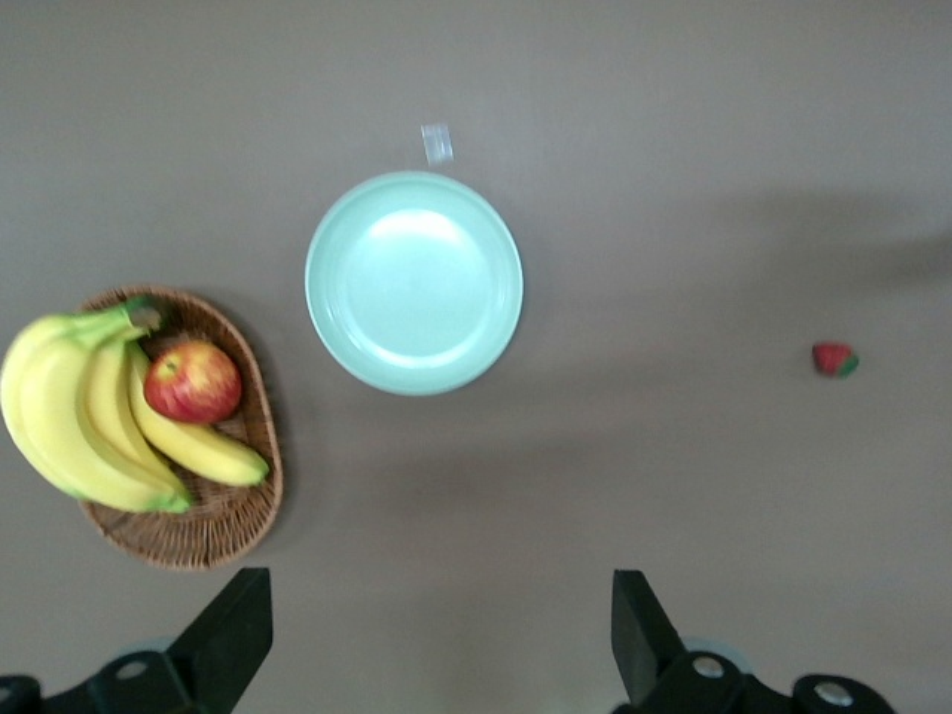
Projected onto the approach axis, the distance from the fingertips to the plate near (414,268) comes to 38.5 cm.
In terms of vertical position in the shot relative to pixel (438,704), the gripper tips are further up.
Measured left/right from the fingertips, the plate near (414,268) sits 5.2 cm to the left.
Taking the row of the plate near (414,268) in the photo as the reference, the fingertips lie below it.
